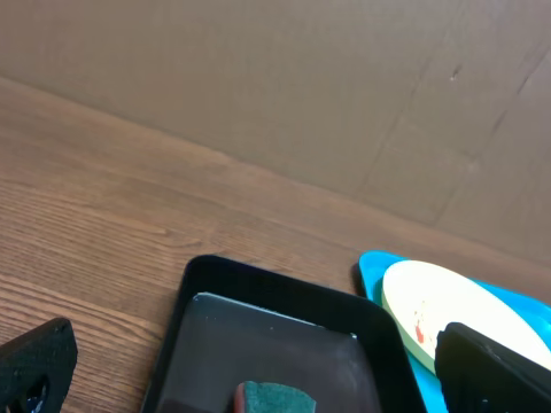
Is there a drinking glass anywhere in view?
No, none is visible.
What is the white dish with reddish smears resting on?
It is resting on a bright blue tray.
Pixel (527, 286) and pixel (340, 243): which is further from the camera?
Pixel (527, 286).
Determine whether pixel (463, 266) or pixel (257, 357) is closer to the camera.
Pixel (257, 357).
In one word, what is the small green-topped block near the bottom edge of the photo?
Sponge
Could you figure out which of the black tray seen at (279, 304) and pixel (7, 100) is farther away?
Pixel (7, 100).
